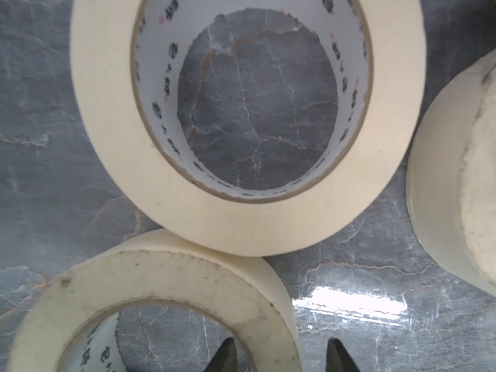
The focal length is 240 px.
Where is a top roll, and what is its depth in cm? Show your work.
Position in the image: (132, 38)
Opposite edges: (86, 126), (413, 126)
Span in the image = 413 − 86 = 327 px
Actual span ≈ 11.2 cm
Distance = focal length × actual span / span in the image = 240 × 11.2 / 327 = 8.2 cm
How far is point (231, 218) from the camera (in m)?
0.087
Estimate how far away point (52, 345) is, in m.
0.084
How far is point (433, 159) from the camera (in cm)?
10.2
